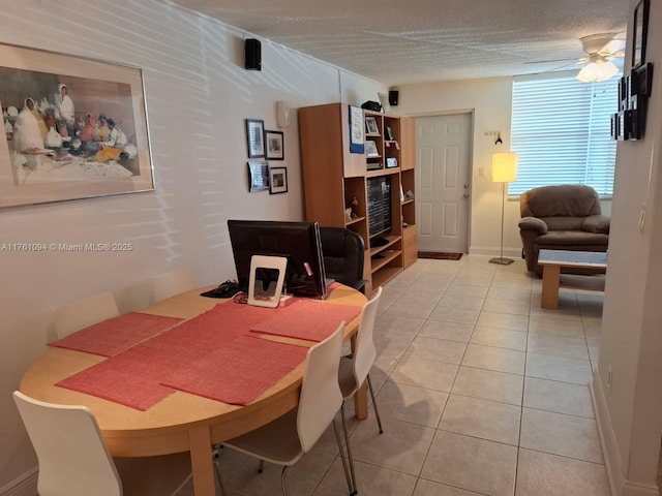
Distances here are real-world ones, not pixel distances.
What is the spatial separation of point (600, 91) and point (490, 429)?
484 centimetres

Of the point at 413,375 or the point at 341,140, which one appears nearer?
the point at 413,375

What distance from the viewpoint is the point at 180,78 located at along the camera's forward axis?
2.81 metres

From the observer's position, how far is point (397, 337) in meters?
3.58

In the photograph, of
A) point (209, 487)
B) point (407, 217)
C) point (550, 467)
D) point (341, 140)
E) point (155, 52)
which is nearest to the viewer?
point (209, 487)

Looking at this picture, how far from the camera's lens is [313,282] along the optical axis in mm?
2279

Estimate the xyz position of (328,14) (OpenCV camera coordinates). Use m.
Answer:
(-0.02, -1.60, 3.01)

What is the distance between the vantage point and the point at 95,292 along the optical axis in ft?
7.70

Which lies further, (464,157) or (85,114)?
(464,157)

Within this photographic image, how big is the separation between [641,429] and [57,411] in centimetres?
206

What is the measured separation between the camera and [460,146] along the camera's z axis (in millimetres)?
6273

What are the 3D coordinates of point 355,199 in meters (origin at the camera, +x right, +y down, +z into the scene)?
(0.26, -0.51, 4.62)

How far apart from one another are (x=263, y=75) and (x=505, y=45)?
7.53 ft

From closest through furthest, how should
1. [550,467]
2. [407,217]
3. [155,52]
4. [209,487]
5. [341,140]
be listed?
[209,487] < [550,467] < [155,52] < [341,140] < [407,217]

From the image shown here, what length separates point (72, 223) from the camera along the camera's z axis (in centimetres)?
220

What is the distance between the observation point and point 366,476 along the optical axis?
80.8 inches

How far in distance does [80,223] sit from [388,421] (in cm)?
195

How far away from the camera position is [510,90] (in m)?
5.81

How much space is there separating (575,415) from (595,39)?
3.22 metres

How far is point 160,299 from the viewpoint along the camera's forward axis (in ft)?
8.18

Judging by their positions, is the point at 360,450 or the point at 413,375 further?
the point at 413,375

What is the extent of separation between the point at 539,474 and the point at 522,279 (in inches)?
133

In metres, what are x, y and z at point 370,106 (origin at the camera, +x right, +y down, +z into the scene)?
(0.44, -1.58, 4.90)
